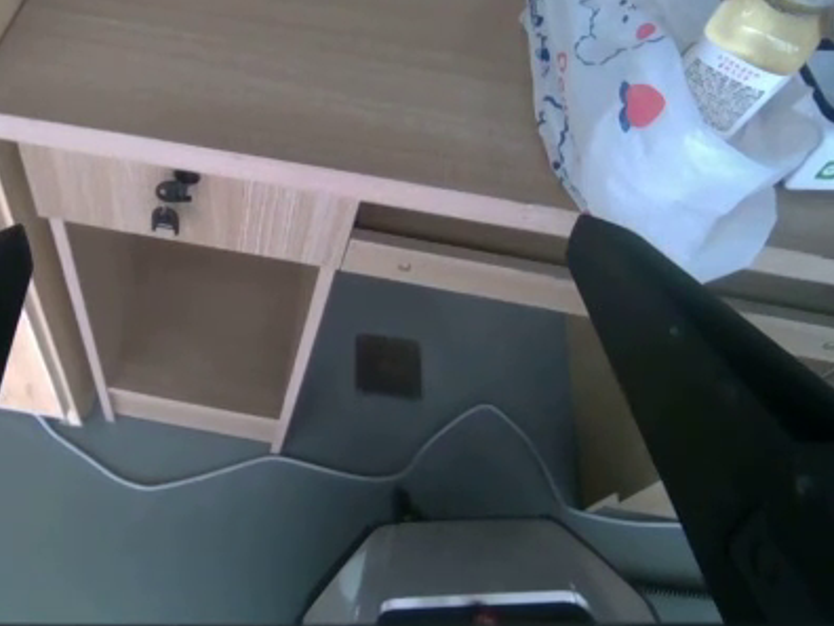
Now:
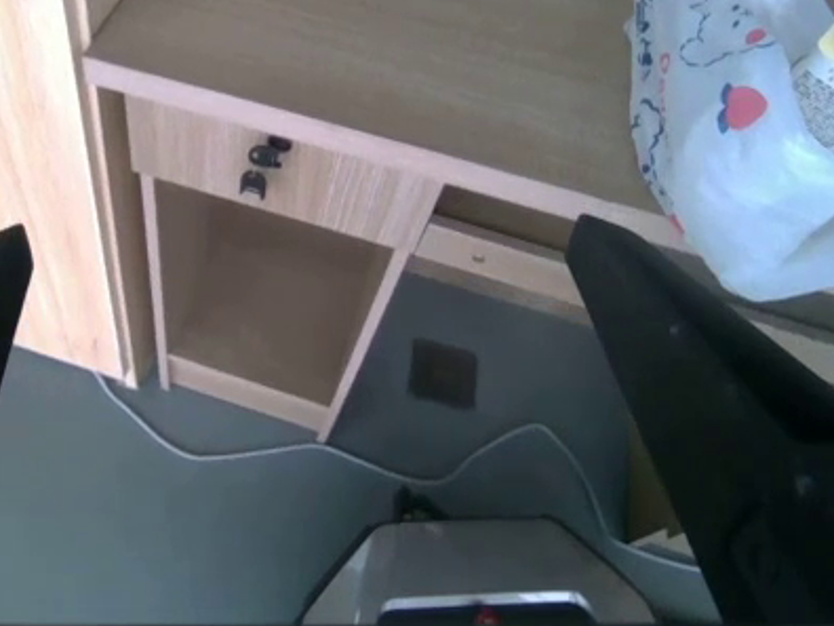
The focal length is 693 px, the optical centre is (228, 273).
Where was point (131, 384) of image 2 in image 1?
[74, 421]
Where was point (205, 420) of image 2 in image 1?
[155, 448]
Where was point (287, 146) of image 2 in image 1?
[195, 178]
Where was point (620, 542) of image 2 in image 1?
[575, 510]
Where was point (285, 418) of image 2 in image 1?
[236, 434]
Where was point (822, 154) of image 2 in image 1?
[721, 148]
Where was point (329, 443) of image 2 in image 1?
[283, 453]
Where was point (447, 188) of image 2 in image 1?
[363, 205]
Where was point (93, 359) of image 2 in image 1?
[30, 403]
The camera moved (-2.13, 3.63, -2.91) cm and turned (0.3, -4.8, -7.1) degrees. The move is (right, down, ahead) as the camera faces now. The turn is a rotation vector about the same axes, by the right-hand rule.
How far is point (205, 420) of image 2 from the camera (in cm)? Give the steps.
In image 1: (155, 448)
Lens distortion: small
Corrected for the turn = (155, 448) rotated by (-0.3, 4.8, 7.1) degrees = (192, 444)
Disparity in y = 444 - 420 = 24 px
Pixels from centre = 444 - 273 = 171 px
Depth = (focal length * move down - pixels from centre * move ahead) / disparity = (693 * 3.63 - 171 * (-2.91)) / 24 = (2515.59 - (-497.61)) / 24 = 3013.2 / 24 = 125.5 cm
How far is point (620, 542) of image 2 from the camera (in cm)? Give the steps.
In image 1: (575, 510)
Lens distortion: small
Corrected for the turn = (575, 510) rotated by (-0.3, 4.8, 7.1) degrees = (617, 572)
Disparity in y = 572 - 542 = 30 px
Pixels from centre = 572 - 273 = 299 px
Depth = (focal length * move down - pixels from centre * move ahead) / disparity = (693 * 3.63 - 299 * (-2.91)) / 30 = (2515.59 - (-870.09)) / 30 = 3385.68 / 30 = 112.9 cm
